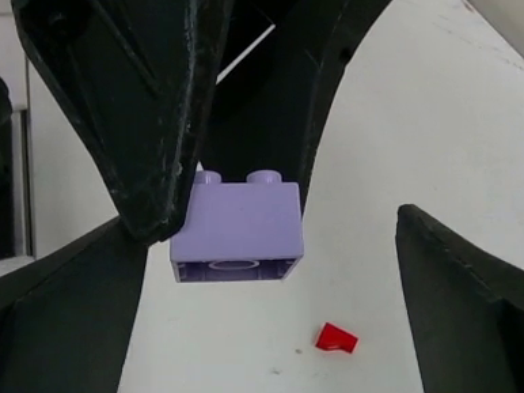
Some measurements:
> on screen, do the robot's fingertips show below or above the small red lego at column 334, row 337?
above
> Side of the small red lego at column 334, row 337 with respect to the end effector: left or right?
right
